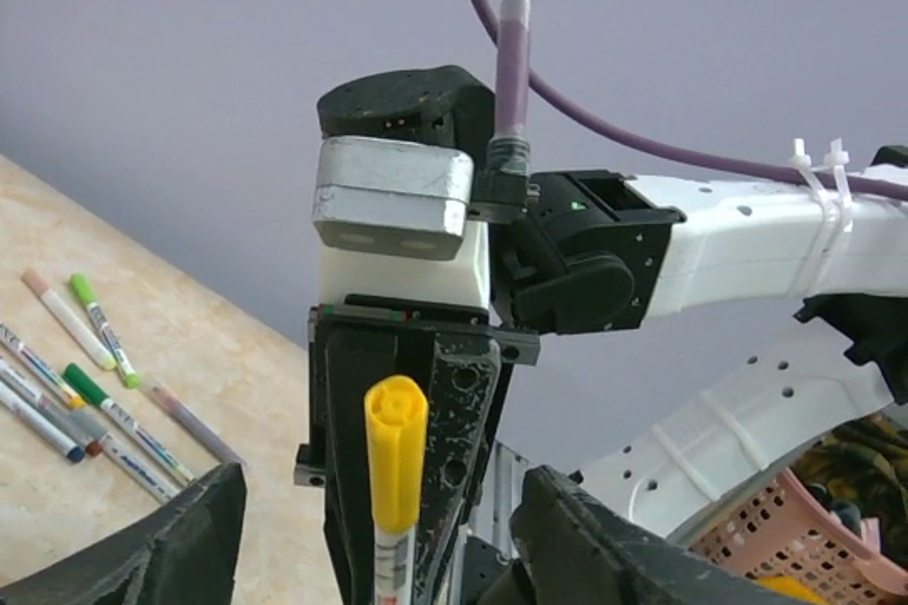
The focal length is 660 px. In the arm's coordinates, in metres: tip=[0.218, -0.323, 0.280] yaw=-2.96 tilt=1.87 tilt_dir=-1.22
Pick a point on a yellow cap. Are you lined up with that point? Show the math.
Yellow cap: pixel (397, 427)
Where the gripper would land, going straight down: (376, 494)
Gap right in the picture ≈ -0.008 m (measured in the arm's xy plane; from this camera angle, the point appears right of the landing spot)
Gap up in the picture ≈ -0.011 m (measured in the arm's xy plane; from this camera angle, the point appears above the landing spot)
Picture right, in the arm's axes = (cos(yaw), sin(yaw)) = (cos(-2.96), sin(-2.96)) = (-0.984, -0.181)
Picture up, in the arm's axes = (-sin(yaw), cos(yaw)) = (0.181, -0.984)
Move = gap right · picture right + gap up · picture up = -0.008 · (-0.984, -0.181) + (-0.011) · (0.181, -0.984) = (0.006, 0.012) m
New position = tip + move = (0.218, -0.323) + (0.006, 0.012) = (0.224, -0.311) m
Length of the move = √(0.006² + 0.012²) = 0.013 m
Lined up (within 0.02 m)? 0.013 < 0.02, so yes
